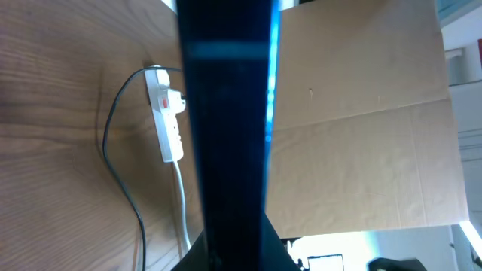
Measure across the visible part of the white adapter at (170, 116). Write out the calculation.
Real span: about 19.4 cm
Edges: (160, 70), (179, 158)
Apparent span = sqrt((179 - 160)^2 + (158 - 70)^2) = 90 px
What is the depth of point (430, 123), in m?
0.77
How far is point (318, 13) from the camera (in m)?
0.82
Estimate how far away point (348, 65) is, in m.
0.82
